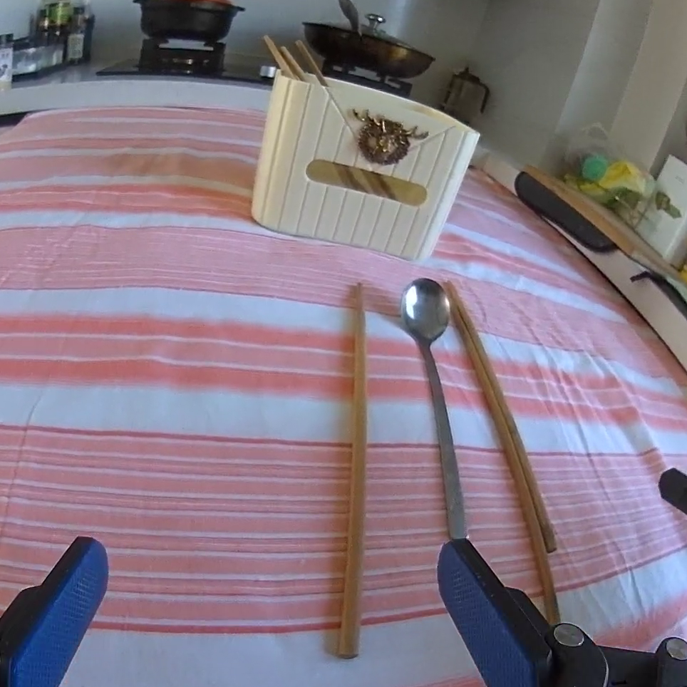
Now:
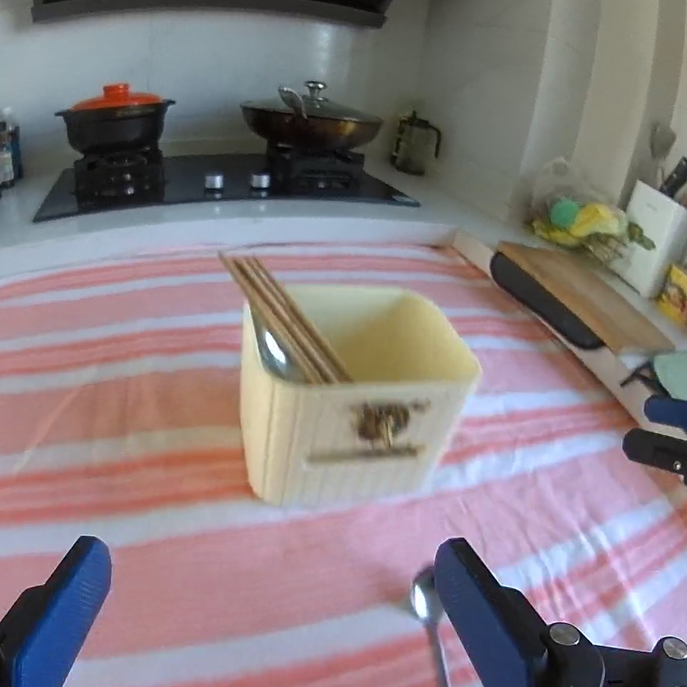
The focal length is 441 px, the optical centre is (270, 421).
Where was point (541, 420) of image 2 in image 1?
[548, 274]
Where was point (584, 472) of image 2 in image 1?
[590, 322]
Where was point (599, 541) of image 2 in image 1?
[608, 369]
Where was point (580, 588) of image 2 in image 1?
[590, 393]
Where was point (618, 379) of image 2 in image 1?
[629, 274]
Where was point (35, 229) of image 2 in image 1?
[97, 78]
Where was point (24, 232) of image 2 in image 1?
[85, 79]
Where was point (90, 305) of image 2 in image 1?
[135, 124]
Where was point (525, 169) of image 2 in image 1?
[561, 128]
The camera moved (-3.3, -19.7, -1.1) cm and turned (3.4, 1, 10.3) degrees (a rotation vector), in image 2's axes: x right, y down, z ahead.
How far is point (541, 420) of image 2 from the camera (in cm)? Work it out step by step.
Same point in image 1: (548, 274)
Lens distortion: too large to triangulate
Estimated depth ~ 44.1 cm
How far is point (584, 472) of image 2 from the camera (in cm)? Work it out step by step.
Same point in image 1: (590, 322)
Lens distortion: too large to triangulate
Estimated depth ~ 39.1 cm
